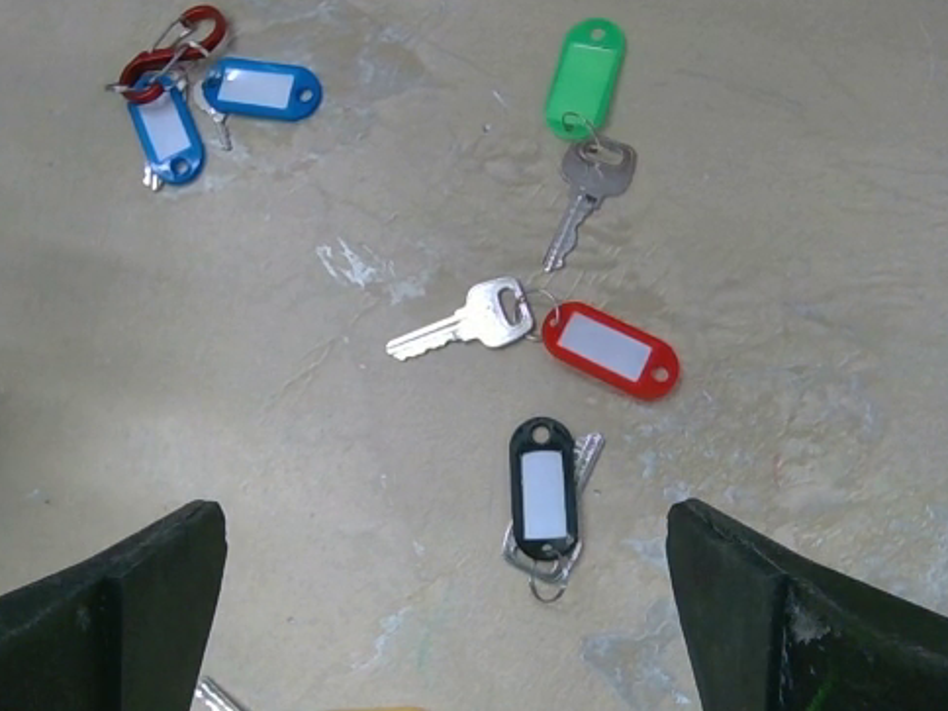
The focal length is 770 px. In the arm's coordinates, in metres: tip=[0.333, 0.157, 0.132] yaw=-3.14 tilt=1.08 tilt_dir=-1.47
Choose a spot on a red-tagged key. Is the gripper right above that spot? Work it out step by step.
Red-tagged key: at (586, 337)
Spot straight below the gripper: (510, 541)
Offset right in the image ≈ 0.028 m
Offset up in the image ≈ 0.068 m
Image right, in the arm's axes = (cos(yaw), sin(yaw)) = (cos(-3.14), sin(-3.14)) = (-1.000, -0.002)
Image up, in the arm's axes = (-sin(yaw), cos(yaw)) = (0.002, -1.000)
Move = offset right · image right + offset up · image up = 0.028 · (-1.000, -0.002) + 0.068 · (0.002, -1.000) = (-0.028, -0.068) m
New position = tip + move = (0.333, 0.157) + (-0.028, -0.068) = (0.305, 0.089) m
Distance to move = √((-0.028)² + (-0.068)²) = 0.074 m
Lined up (within 0.02 m)? 0.074 ≥ 0.02, so no
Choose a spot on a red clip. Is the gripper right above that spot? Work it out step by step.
Red clip: at (187, 51)
Spot straight below the gripper: (510, 541)
Offset right in the image ≈ -0.124 m
Offset up in the image ≈ 0.193 m
Image right, in the arm's axes = (cos(yaw), sin(yaw)) = (cos(-3.14), sin(-3.14)) = (-1.000, -0.002)
Image up, in the arm's axes = (-sin(yaw), cos(yaw)) = (0.002, -1.000)
Move = offset right · image right + offset up · image up = -0.124 · (-1.000, -0.002) + 0.193 · (0.002, -1.000) = (0.124, -0.193) m
New position = tip + move = (0.333, 0.157) + (0.124, -0.193) = (0.457, -0.036) m
Distance to move = √(0.124² + (-0.193)²) = 0.229 m
Lined up (within 0.02 m)? 0.229 ≥ 0.02, so no
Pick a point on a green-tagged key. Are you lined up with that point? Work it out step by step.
Green-tagged key: at (590, 57)
Spot straight below the gripper: (510, 541)
Offset right in the image ≈ 0.033 m
Offset up in the image ≈ 0.174 m
Image right, in the arm's axes = (cos(yaw), sin(yaw)) = (cos(-3.14), sin(-3.14)) = (-1.000, -0.002)
Image up, in the arm's axes = (-sin(yaw), cos(yaw)) = (0.002, -1.000)
Move = offset right · image right + offset up · image up = 0.033 · (-1.000, -0.002) + 0.174 · (0.002, -1.000) = (-0.033, -0.174) m
New position = tip + move = (0.333, 0.157) + (-0.033, -0.174) = (0.300, -0.017) m
Distance to move = √((-0.033)² + (-0.174)²) = 0.177 m
Lined up (within 0.02 m)? 0.177 ≥ 0.02, so no
